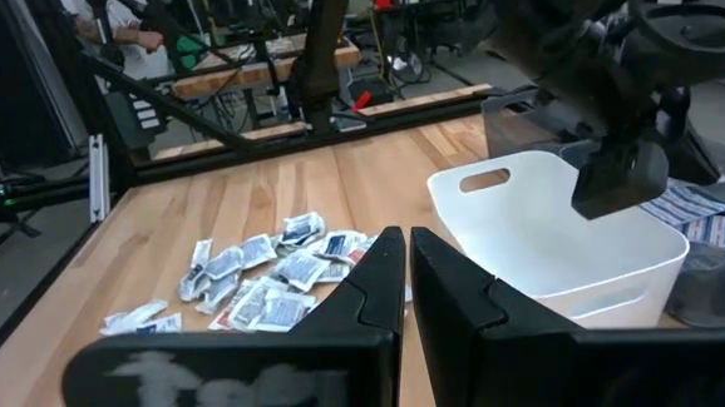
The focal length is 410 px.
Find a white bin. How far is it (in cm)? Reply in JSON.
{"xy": [596, 267], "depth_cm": 36.9}
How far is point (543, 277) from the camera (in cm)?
37.2
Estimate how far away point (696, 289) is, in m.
0.292
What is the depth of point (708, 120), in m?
2.436
